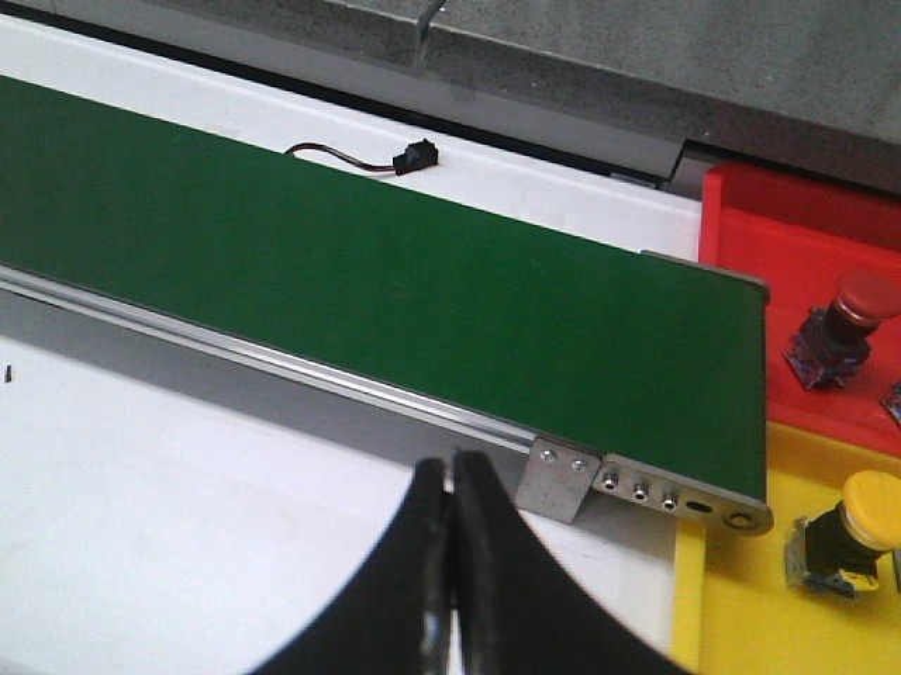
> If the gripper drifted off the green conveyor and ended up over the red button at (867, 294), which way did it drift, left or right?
right
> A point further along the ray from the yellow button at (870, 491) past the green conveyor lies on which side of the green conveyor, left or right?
left
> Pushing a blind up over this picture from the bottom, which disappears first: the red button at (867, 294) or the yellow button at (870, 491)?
the yellow button
